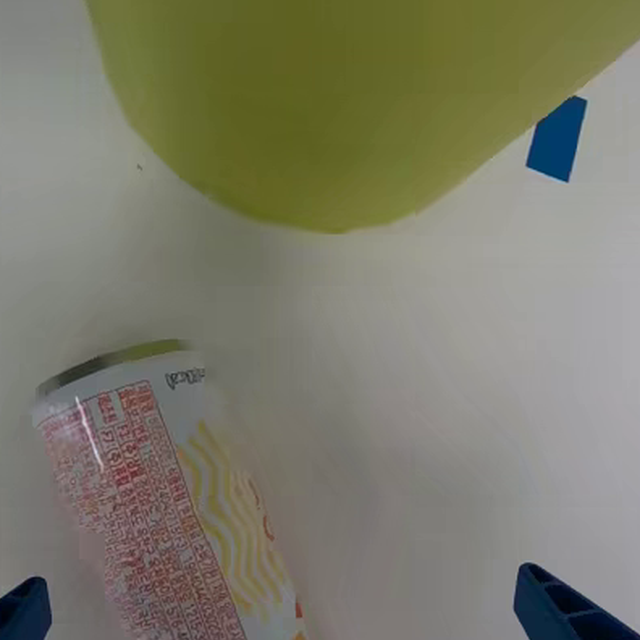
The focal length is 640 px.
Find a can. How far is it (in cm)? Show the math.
Position in the image: (196, 623)
Opposite edges: (127, 633), (288, 574)
Apparent size = √((288 - 127)² + (633 - 574)²) = 171 px
True size ≈ 4.5 cm
Distance from the camera = focal length · true size / apparent size = 640 · 4.5 / 171 = 16.8 cm
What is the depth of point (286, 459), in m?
0.22
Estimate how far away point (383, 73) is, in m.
0.13
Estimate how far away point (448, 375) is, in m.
0.23
